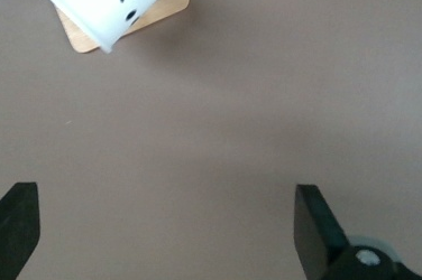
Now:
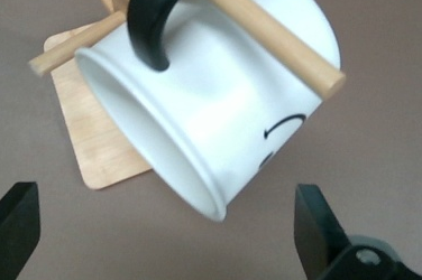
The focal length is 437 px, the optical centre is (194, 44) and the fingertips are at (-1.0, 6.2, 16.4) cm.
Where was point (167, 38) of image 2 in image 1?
out of view
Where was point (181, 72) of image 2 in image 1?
out of view
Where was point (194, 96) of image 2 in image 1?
out of view
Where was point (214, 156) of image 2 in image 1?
[92, 18]
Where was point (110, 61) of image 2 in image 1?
out of view
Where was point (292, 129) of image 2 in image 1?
out of view
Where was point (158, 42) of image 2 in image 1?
out of view
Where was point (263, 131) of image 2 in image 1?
out of view
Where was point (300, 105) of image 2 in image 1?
out of view
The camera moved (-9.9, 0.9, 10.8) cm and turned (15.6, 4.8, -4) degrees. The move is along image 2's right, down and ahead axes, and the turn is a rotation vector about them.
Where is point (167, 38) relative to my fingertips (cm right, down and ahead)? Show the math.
Match in image 1: out of view, so can't triangulate
Depth by eye ≈ 16.3 cm
Right of the camera = (x − centre x) × depth / focal length = (167 − 194) × 16.3 / 437 = -1.0 cm
Down from the camera = (y − centre y) × depth / focal length = (38 − 44) × 16.3 / 437 = -0.2 cm
Offset = (right, down, depth) − fingertips = (-1.0, -0.2, 16.3) − (-1.0, 6.2, 16.4) = (0.0, -6.4, -0.1) cm
If I closed now, would that point be between the fingertips? no
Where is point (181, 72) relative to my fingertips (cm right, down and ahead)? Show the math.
Match in image 1: out of view, so can't triangulate
Depth by eye ≈ 15.9 cm
Right of the camera = (x − centre x) × depth / focal length = (181 − 194) × 15.9 / 437 = -0.5 cm
Down from the camera = (y − centre y) × depth / focal length = (72 − 44) × 15.9 / 437 = 1.0 cm
Offset = (right, down, depth) − fingertips = (-0.5, 1.0, 15.9) − (-1.0, 6.2, 16.4) = (0.5, -5.2, -0.5) cm
If I closed now, would that point be between the fingertips? no
